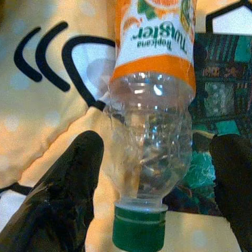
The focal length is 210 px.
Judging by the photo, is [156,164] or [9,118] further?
[9,118]

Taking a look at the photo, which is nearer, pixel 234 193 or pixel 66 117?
pixel 234 193

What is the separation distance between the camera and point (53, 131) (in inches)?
5.38

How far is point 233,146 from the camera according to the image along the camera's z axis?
0.081 meters

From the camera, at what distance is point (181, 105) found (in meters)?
0.118

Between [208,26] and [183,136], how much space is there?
0.101m

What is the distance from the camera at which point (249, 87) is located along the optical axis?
0.144 m

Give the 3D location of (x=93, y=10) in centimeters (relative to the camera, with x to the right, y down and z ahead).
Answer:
(-2.4, -8.4, 15.6)

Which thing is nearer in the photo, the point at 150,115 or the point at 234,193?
the point at 234,193

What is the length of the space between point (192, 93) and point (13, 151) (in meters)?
0.112

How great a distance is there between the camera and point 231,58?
0.152m

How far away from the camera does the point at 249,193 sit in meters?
0.067

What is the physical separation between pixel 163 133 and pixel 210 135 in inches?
1.85

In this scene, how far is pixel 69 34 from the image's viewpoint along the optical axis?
14.5 cm

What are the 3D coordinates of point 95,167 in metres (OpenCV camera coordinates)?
(-0.013, 0.017, 0.090)

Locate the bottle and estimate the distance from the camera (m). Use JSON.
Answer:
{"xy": [154, 131], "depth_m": 0.111}

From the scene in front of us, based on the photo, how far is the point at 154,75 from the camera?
11.4 cm

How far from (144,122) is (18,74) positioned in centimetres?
8.9
